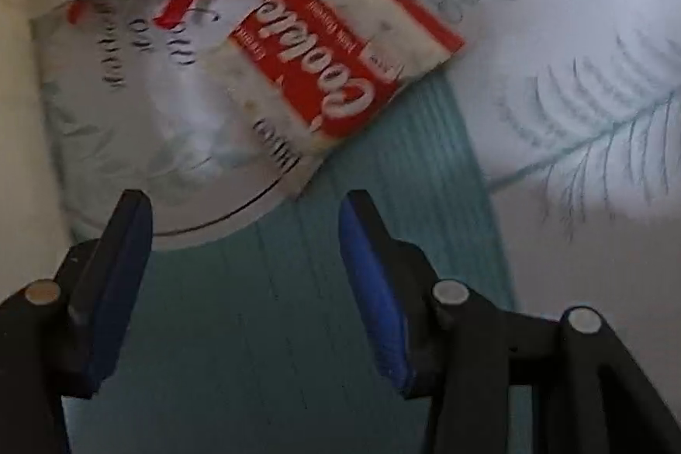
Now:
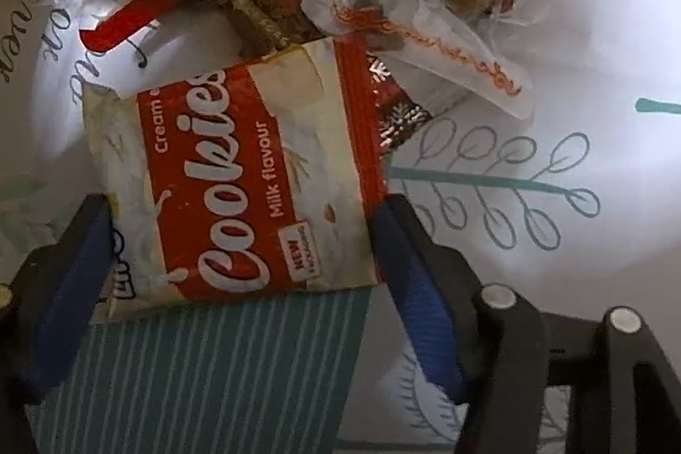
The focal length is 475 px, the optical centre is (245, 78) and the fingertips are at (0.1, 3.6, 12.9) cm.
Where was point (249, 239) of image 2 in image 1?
[345, 73]
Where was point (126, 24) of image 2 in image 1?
[186, 1]
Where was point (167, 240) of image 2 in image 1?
[297, 106]
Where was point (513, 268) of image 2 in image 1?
[526, 9]
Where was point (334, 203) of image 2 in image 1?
[384, 18]
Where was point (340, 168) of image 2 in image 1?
out of view
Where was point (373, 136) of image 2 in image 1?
out of view
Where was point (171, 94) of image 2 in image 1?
[248, 21]
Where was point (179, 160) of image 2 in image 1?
[275, 55]
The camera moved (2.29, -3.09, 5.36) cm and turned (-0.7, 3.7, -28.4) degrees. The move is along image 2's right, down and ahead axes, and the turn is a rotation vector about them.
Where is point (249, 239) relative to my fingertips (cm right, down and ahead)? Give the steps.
Same point in image 1: (345, 73)
Lens distortion: small
Without the rotation = (345, 73) rotated by (0.7, -3.7, 28.4) degrees = (306, 108)
Disparity in y = 108 - 239 = -131 px
Pixels from centre = 108 - 78 = 30 px
Depth = (focal length × move down - pixels from centre × move ahead) / disparity = (475 × (-3.09) - 30 × 5.36) / (-131) = (-1467.75 - 160.8) / (-131) = -1628.55 / (-131) = 12.4 cm
Right of the camera ≈ 0.1 cm
Down from the camera ≈ 4.4 cm
From the fingertips = (right, down, depth) - fingertips = (0.1, 4.4, 12.4) - (0.1, 3.6, 12.9) = (0.0, 0.8, -0.5) cm
Between the fingers? yes
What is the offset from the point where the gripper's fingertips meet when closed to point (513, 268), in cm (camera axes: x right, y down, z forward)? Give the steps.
Same point in image 1: (526, 9)
Lens distortion: too large to triangulate
Depth by eye ≈ 11.4 cm
Right of the camera ≈ 7.8 cm
Down from the camera ≈ 5.5 cm
From the fingertips = (right, down, depth) - fingertips = (7.8, 5.5, 11.4) - (0.1, 3.6, 12.9) = (7.7, 1.9, -1.5) cm
Between the fingers? no
